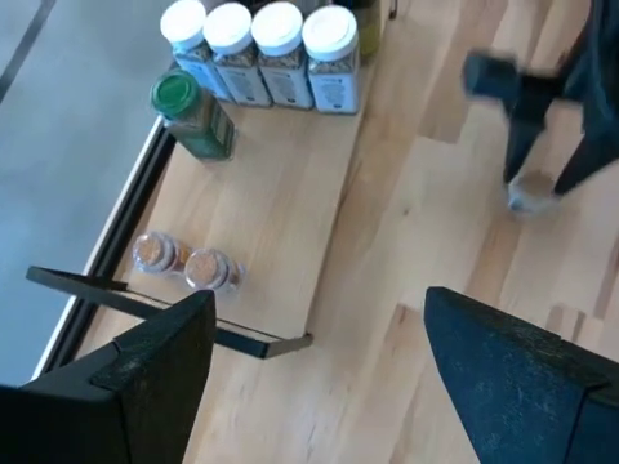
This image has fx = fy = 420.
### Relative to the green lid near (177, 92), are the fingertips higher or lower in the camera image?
The fingertips are lower in the camera image.

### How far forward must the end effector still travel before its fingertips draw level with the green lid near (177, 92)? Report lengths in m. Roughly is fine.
Close to 0.28 meters.

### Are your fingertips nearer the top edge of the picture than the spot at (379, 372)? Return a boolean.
True.

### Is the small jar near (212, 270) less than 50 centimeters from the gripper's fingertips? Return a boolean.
true

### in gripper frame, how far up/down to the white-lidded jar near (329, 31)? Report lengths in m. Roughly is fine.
You'd move 0.09 meters up.

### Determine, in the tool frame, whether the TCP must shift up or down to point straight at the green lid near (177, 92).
To aim directly at the green lid near (177, 92), the end effector must shift, in its own frame, up.

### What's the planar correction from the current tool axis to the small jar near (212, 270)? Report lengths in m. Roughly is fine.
The gripper should go 0.07 meters left and 0.10 meters down.

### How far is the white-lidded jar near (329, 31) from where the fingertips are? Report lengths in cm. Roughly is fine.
Close to 26 centimeters.

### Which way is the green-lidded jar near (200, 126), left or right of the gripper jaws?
Left, judging by the image.

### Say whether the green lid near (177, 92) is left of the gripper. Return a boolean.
true

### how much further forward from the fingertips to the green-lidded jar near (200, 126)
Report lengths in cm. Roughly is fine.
29 centimeters forward.

